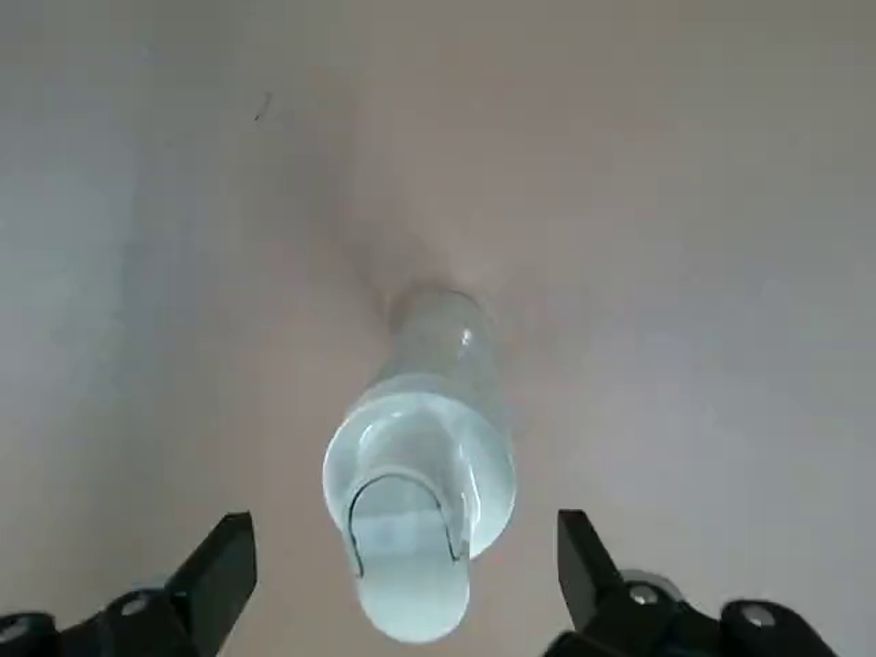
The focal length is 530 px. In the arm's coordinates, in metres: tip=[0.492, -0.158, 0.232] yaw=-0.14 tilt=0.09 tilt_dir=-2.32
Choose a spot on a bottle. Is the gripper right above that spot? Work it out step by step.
Bottle: pixel (418, 468)
Where the gripper would land: (410, 516)
Error right in the image ≈ 0.004 m
Error up in the image ≈ 0.022 m
Image right, in the arm's axes = (cos(yaw), sin(yaw)) = (cos(-0.14), sin(-0.14)) = (0.990, -0.140)
Image up, in the arm's axes = (-sin(yaw), cos(yaw)) = (0.140, 0.990)
Move = error right · image right + error up · image up = 0.004 · (0.990, -0.140) + 0.022 · (0.140, 0.990) = (0.007, 0.021) m
Goal = tip + move = (0.492, -0.158) + (0.007, 0.021) = (0.499, -0.137) m
Length of the move = √(0.007² + 0.021²) = 0.022 m
Lined up (within 0.02 m)? 0.022 ≥ 0.02, so no
